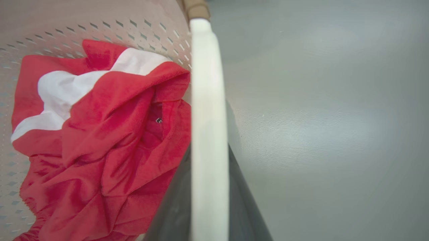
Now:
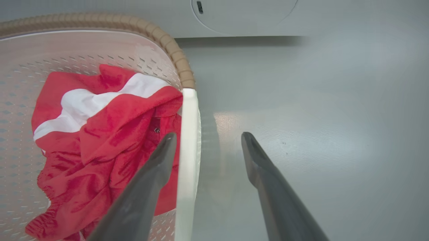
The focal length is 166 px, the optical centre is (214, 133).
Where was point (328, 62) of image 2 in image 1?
[338, 33]
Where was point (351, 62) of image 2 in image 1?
[364, 31]
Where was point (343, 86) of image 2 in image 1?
[359, 58]
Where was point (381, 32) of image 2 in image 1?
out of view
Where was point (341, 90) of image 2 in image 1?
[357, 63]
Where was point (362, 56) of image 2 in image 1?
[376, 22]
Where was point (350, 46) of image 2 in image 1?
[361, 13]
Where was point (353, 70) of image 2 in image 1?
[368, 39]
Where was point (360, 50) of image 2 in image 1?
[372, 16]
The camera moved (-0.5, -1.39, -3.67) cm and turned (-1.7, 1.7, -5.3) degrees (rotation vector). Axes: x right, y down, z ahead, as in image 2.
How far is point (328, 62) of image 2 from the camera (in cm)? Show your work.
Match in image 1: (338, 33)
Lens distortion: small
With the camera's turn undone = (338, 33) rotated by (1.7, -1.7, 5.3) degrees = (341, 40)
Shift in y = 40 - 62 = -22 px
Pixels from centre = 40 - 133 = -93 px
Depth = (focal length * move down - pixels from centre * move ahead) / shift = (166 * (-1.39) - (-93) * (-3.67)) / (-22) = (-230.74 - 341.31) / (-22) = -572.05 / (-22) = 26.0 cm
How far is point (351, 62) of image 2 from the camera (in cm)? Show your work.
Match in image 1: (364, 31)
Lens distortion: too large to triangulate
Estimated depth: about 24.5 cm
